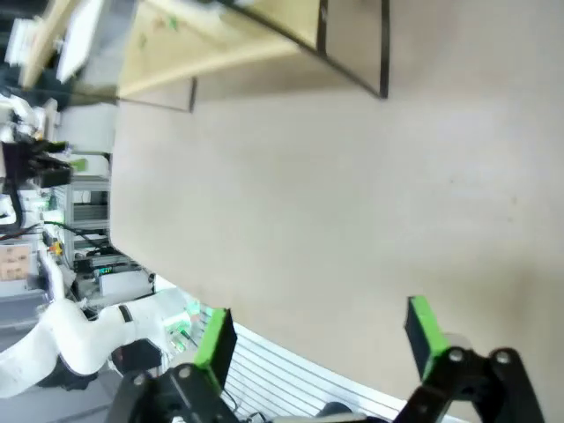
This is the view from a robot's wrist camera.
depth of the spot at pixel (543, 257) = 25.3 centimetres
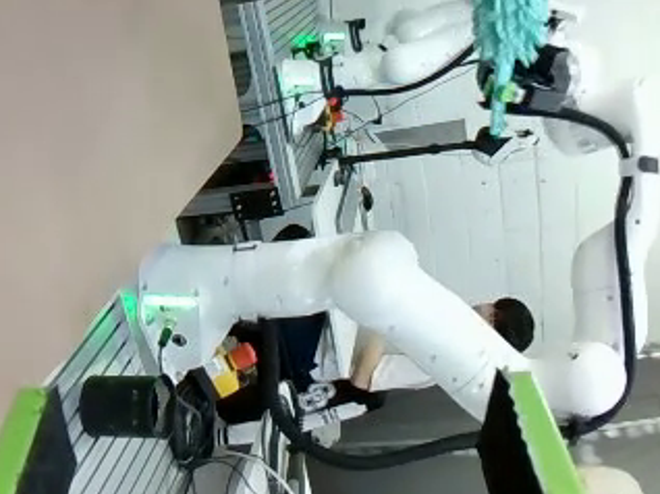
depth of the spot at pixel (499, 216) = 365.6 centimetres
